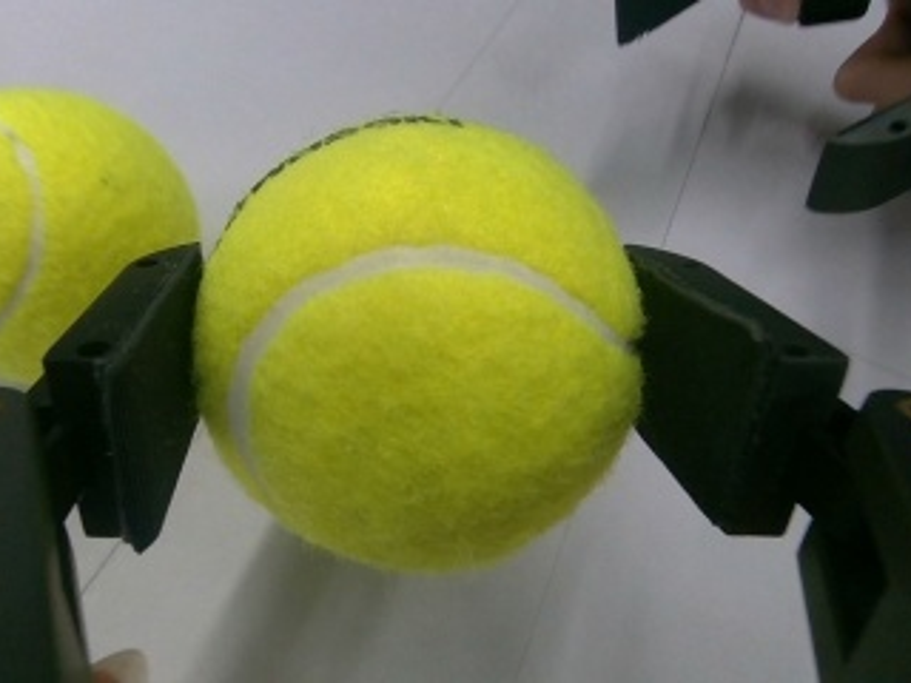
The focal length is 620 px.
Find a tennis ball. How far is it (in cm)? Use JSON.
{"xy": [417, 325], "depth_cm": 7.3}
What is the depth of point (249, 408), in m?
0.084
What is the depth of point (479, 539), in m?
0.084
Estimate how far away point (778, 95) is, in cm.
26.0
